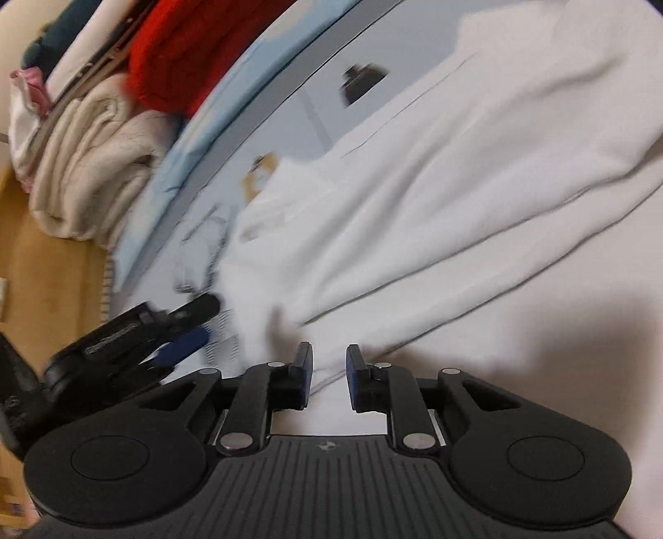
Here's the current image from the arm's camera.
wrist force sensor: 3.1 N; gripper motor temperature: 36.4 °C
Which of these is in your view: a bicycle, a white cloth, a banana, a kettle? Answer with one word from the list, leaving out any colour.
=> cloth
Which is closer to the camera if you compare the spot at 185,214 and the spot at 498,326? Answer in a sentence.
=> Of the spot at 185,214 and the spot at 498,326, nearest the camera position is the spot at 498,326.
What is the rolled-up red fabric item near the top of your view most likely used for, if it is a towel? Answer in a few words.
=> drying things
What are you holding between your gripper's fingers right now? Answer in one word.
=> nothing
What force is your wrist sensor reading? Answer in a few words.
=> 3.1 N
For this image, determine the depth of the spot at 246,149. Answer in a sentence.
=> The range from the camera to the spot at 246,149 is 42.6 centimetres.
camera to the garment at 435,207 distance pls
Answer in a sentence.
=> The distance between the camera and the garment at 435,207 comes out to 21.9 centimetres.
